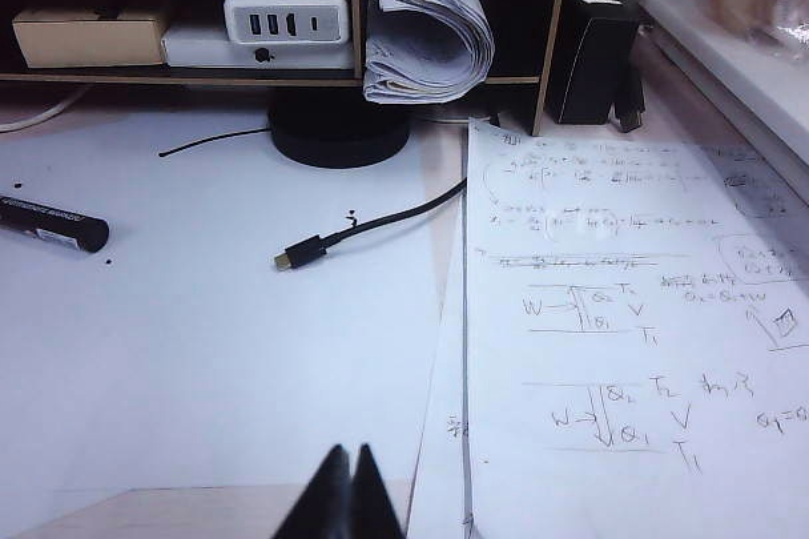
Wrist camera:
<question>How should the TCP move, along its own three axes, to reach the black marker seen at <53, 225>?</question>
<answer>181 millimeters left; 87 millimeters down; 201 millimeters forward</answer>
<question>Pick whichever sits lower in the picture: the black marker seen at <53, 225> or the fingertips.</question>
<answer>the fingertips</answer>
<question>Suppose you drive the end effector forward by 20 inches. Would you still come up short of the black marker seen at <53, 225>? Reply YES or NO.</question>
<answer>NO</answer>
